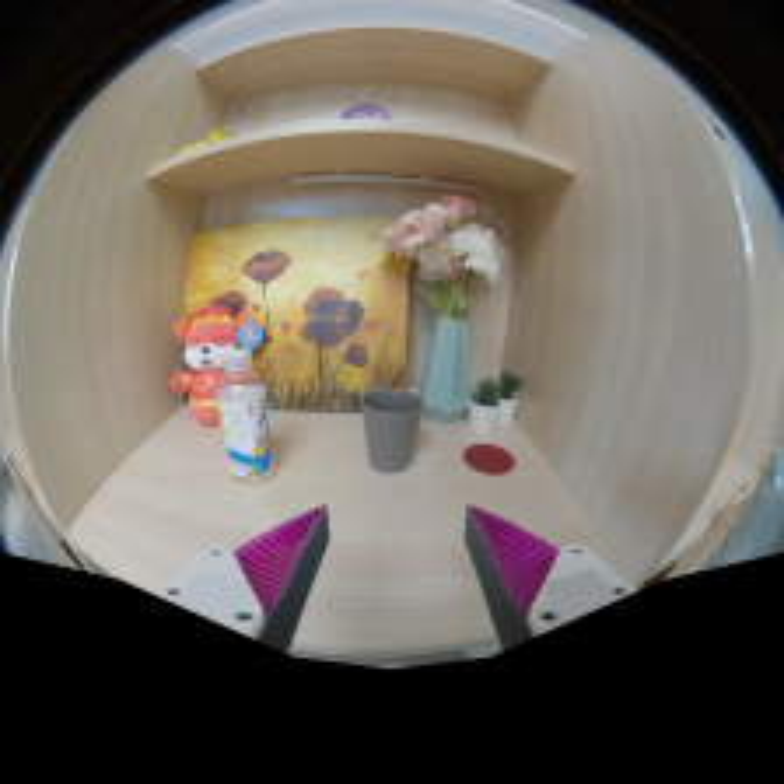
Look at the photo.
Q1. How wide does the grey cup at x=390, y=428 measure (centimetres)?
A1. 7.1 cm.

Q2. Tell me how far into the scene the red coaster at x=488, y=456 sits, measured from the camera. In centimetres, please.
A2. 48.8 cm.

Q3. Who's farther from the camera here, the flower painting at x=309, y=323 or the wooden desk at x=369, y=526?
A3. The flower painting.

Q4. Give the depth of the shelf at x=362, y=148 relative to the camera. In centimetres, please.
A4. 38.4 cm.

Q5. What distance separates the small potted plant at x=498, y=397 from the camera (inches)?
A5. 21.9 in.

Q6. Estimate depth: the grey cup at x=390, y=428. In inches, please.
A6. 15.7 in.

